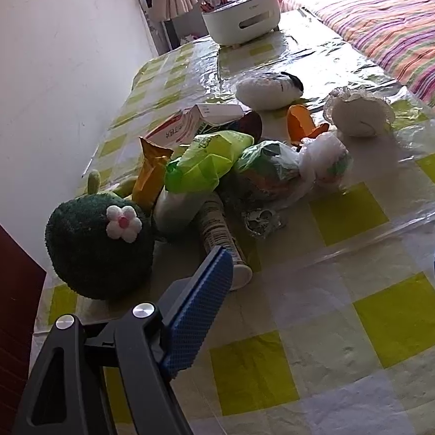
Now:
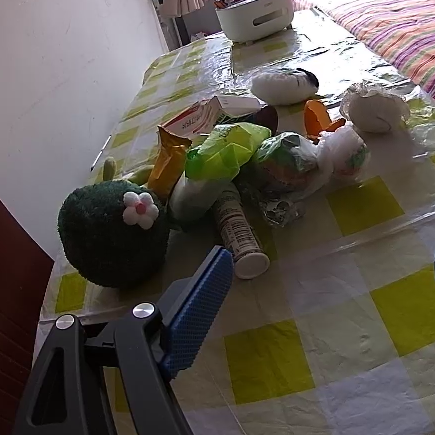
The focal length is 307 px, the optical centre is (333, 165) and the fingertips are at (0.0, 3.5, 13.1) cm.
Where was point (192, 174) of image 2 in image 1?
[172, 187]
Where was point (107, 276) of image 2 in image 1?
[94, 289]
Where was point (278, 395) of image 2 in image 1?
[264, 407]
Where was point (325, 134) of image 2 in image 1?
[307, 141]
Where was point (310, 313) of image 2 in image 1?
[293, 325]
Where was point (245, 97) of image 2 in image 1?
[228, 104]
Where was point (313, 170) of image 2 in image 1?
[295, 178]
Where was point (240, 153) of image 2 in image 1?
[220, 164]
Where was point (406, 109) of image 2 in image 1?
[391, 112]
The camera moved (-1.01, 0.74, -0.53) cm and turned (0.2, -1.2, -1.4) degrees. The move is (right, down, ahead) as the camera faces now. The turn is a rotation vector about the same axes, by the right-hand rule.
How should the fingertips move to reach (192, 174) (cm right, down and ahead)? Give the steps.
Same point in image 1: (172, 187)
Lens distortion: too large to triangulate
Estimated depth ≈ 21.5 cm
Right of the camera ≈ -10.7 cm
Down from the camera ≈ 0.7 cm
Offset = (right, down, depth) - fingertips = (-10.7, 0.7, 21.5) - (0.0, 3.5, 13.1) = (-10.7, -2.8, 8.4) cm
Between the fingers? no
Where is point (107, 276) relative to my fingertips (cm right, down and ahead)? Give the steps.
Same point in image 1: (94, 289)
Lens distortion: too large to triangulate
Estimated depth ≈ 19.5 cm
Right of the camera ≈ -19.2 cm
Down from the camera ≈ 9.5 cm
Offset = (right, down, depth) - fingertips = (-19.2, 9.5, 19.5) - (0.0, 3.5, 13.1) = (-19.2, 6.0, 6.4) cm
Between the fingers? no
